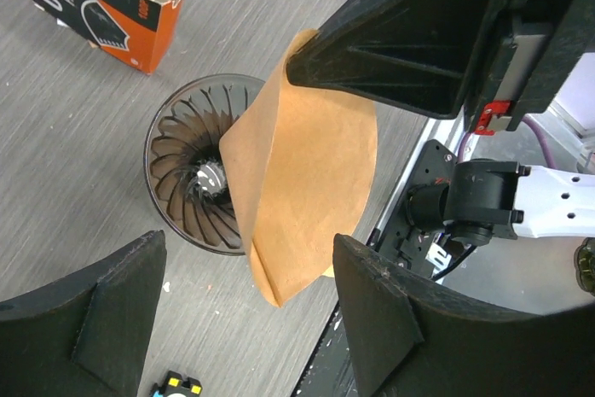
lateral gap from the jaws to the brown paper coffee filter seen at 297,147 (centimetres)	2.5 to the right
the brown paper coffee filter seen at 297,147 forward distance from tips along the gripper's pointing direction (centimetres)	5.5
